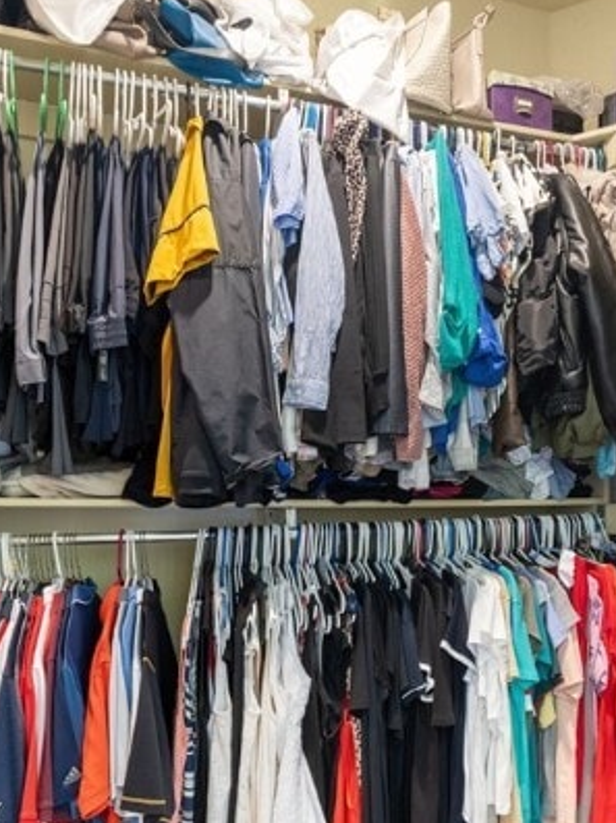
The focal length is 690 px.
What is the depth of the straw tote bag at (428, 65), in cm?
190.3
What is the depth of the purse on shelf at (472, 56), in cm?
195.5
